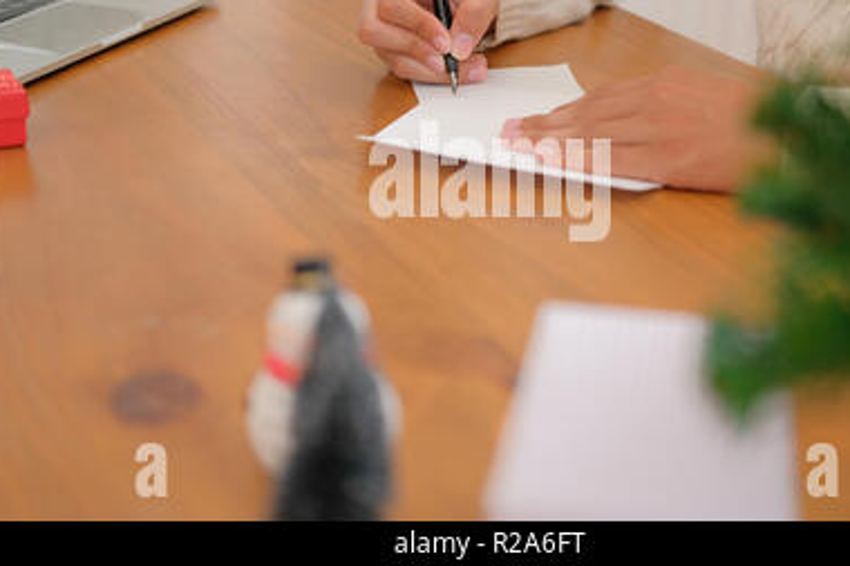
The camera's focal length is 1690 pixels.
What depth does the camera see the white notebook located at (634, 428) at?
726 millimetres
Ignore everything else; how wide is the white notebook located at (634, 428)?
123 millimetres
